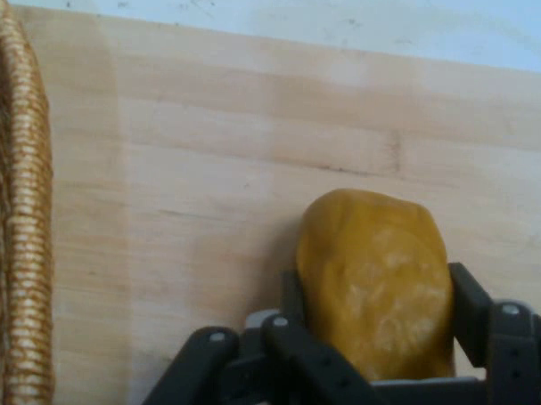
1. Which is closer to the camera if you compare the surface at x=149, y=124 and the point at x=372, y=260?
the point at x=372, y=260
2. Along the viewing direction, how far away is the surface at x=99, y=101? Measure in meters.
0.257 m
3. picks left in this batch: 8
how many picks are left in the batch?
There are 8 picks left in the batch.
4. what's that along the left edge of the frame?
The edge of a woven basket
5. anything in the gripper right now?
A lumpy yellow-brown object
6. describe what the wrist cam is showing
Black gripper fingers are around a lumpy mustard-coloured object over a light wooden surface, with a woven basket edge at the left.
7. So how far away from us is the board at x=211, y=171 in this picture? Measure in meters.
0.246 m
